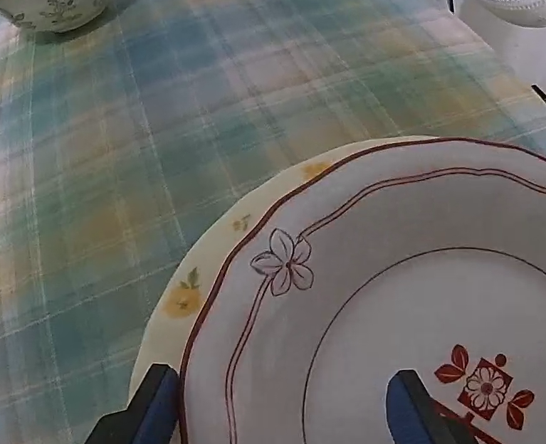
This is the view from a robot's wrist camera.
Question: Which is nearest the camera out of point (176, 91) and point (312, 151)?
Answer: Point (312, 151) is in front.

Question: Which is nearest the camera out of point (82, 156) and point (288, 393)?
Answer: Point (288, 393) is in front.

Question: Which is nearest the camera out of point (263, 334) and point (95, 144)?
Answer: Point (263, 334) is in front.

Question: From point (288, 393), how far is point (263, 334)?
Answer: About 1.8 cm.

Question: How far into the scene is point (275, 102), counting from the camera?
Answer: About 23.4 cm from the camera.

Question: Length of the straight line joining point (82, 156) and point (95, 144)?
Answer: It comes to 1.0 cm.

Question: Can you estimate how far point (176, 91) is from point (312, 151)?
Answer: Just about 9.3 cm.

